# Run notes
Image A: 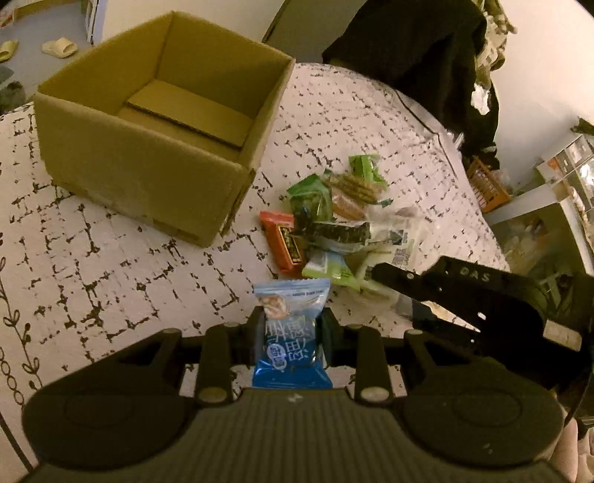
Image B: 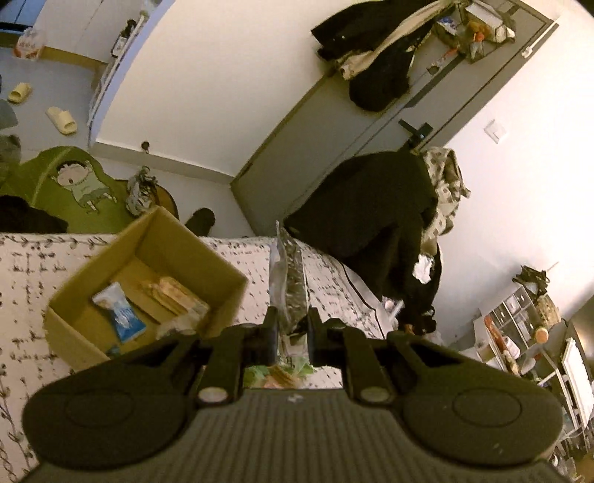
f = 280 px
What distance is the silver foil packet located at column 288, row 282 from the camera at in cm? 13.8
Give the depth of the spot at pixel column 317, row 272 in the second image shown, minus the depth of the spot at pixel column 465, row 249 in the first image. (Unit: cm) 23.9
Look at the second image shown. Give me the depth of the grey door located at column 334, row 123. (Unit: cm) 126.0
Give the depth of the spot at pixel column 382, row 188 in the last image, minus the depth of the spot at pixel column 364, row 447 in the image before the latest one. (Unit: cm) 58.6
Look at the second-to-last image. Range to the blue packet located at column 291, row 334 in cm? 12.6
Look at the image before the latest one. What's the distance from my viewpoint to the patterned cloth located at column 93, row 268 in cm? 15.6
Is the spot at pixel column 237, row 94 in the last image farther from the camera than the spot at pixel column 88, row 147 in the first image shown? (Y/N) Y
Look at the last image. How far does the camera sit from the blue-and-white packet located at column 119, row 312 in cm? 25.3
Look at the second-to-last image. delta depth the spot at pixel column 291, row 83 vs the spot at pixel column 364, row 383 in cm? 30.8
